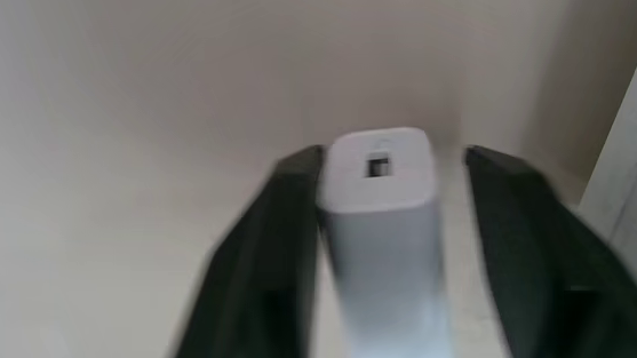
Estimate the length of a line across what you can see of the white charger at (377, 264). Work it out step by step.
Physical span ≈ 2.2 cm
Edges: (332, 269), (442, 258)
Span in the image = √((442 − 332)² + (269 − 258)²) = 111 px
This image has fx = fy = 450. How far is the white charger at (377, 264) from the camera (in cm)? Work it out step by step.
Depth = focal length × physical span ÷ span in the image = 450 × 2.2 ÷ 111 = 8.9 cm
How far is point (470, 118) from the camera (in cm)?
10.8
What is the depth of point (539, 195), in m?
0.078
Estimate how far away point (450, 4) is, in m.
0.099
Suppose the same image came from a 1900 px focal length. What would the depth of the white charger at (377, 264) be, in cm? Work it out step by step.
Depth = focal length × physical span ÷ span in the image = 1900 × 2.2 ÷ 111 = 37.7 cm
